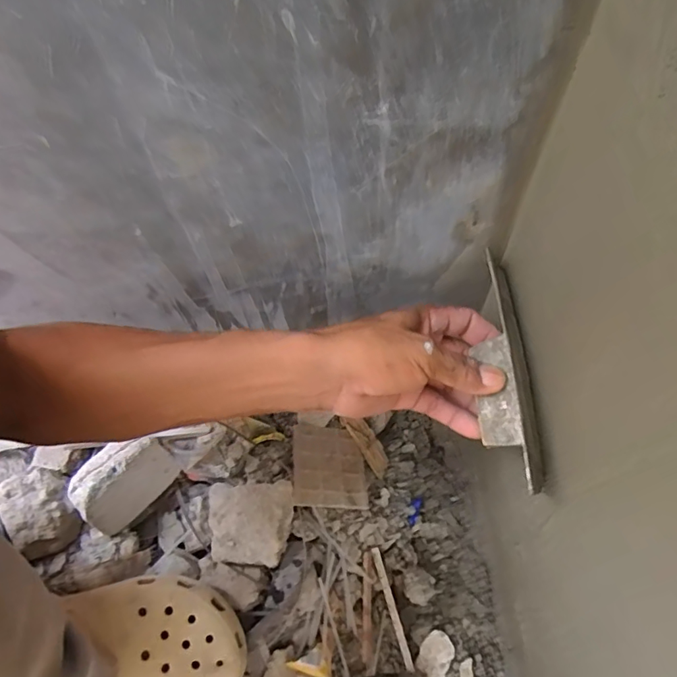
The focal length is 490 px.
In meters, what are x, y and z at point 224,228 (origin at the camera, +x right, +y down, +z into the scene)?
(-0.075, -0.072, 0.320)

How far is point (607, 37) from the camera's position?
23.3cm

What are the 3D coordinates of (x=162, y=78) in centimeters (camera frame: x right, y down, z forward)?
(-8.2, -12.1, 22.8)

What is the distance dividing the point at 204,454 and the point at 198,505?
0.207ft

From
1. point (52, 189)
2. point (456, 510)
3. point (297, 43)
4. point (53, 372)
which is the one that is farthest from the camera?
point (456, 510)

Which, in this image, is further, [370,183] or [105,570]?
[105,570]

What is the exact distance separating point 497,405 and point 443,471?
30.0 cm

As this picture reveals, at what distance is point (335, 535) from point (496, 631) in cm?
20.0

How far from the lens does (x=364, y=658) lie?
508 mm

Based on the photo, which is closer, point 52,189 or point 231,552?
point 52,189

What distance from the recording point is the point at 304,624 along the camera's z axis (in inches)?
20.31

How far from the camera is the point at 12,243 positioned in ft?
1.015

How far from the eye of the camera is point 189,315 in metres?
0.412

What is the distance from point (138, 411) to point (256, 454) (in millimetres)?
256

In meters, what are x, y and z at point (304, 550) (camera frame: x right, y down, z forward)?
(-0.036, 0.227, 0.525)

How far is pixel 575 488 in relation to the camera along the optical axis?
0.356 metres

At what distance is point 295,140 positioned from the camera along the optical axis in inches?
10.49

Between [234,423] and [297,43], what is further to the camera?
[234,423]

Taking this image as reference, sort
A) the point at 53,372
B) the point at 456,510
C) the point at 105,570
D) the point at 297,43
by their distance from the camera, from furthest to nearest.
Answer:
1. the point at 456,510
2. the point at 105,570
3. the point at 53,372
4. the point at 297,43

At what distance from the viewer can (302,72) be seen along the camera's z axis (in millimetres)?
233

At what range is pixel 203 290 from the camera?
38.2 cm

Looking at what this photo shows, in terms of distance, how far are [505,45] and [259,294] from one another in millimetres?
243
